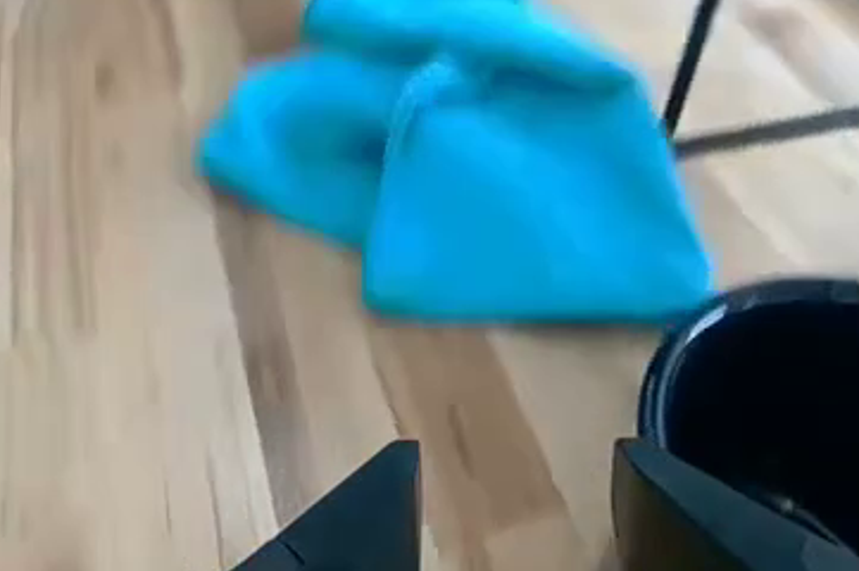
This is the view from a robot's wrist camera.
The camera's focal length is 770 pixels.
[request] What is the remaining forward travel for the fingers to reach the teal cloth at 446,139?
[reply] 229 mm
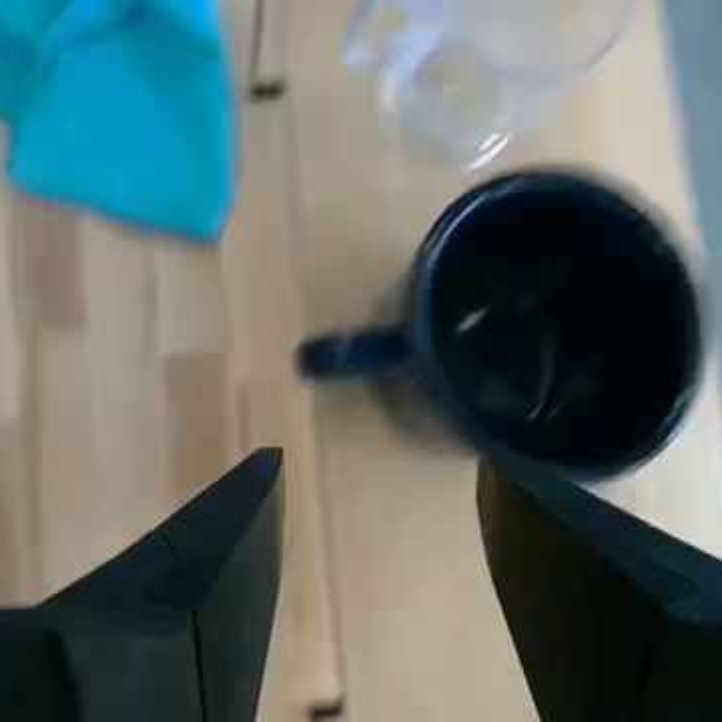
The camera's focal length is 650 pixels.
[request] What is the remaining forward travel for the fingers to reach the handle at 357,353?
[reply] 105 mm
